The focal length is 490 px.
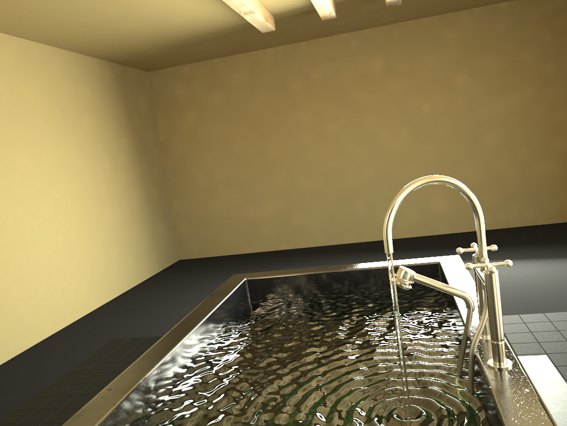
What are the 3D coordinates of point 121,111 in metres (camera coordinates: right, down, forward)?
(-1.97, -1.14, 5.97)

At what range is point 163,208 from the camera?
22.1ft

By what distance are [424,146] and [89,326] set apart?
4.31 meters

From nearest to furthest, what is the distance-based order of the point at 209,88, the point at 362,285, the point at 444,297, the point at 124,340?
the point at 444,297, the point at 362,285, the point at 124,340, the point at 209,88

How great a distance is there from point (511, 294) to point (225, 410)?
3060mm

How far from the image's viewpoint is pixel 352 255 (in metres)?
5.75

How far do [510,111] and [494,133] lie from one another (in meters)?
0.30

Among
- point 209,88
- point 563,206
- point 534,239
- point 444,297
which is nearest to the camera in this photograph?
point 444,297

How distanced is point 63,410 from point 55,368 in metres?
0.79

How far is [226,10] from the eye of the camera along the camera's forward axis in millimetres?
4507

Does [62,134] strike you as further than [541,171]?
No

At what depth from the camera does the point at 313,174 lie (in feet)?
21.2

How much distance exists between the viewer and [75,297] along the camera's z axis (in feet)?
15.6

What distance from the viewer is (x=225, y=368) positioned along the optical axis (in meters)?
1.62

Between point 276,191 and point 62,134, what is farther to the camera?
point 276,191

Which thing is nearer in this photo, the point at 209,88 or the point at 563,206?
the point at 563,206

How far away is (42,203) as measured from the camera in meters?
4.47

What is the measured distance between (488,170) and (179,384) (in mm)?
5365

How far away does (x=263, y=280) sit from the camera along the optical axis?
2307 mm

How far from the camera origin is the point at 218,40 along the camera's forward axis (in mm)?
5558

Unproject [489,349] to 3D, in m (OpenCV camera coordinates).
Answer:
(0.52, 0.36, 1.24)

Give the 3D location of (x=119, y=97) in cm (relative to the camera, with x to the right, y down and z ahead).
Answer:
(-199, -130, 596)

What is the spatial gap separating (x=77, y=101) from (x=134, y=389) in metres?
4.50
